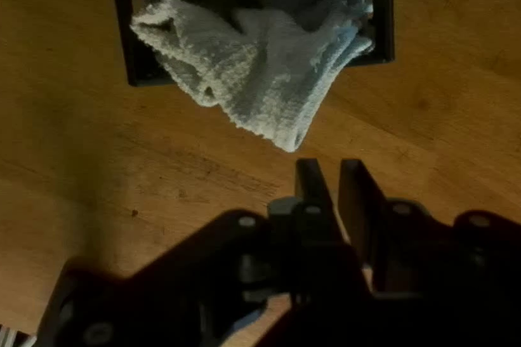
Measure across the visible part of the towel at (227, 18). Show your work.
Real span ≈ 11.2 cm
Edge pixels: (142, 9), (371, 35)
Span in pixels = sqrt((371 - 142)^2 + (35 - 9)^2) = 230 px
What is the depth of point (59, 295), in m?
0.391
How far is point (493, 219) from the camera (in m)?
0.119
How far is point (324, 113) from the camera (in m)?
0.376
